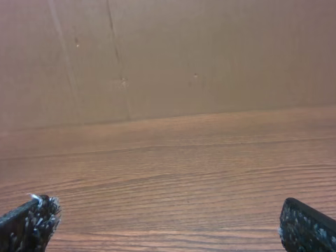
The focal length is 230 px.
When the surface at (248,193) and the surface at (156,32) are compared by camera distance, the farther is the surface at (156,32).
When the surface at (149,56) and the surface at (274,177) are compared by camera distance, the farther is the surface at (149,56).
The picture puts the brown wall @ (174,56) at a depth of 22.2in.
Measured from the camera, the surface at (234,33) is 20.9in away.
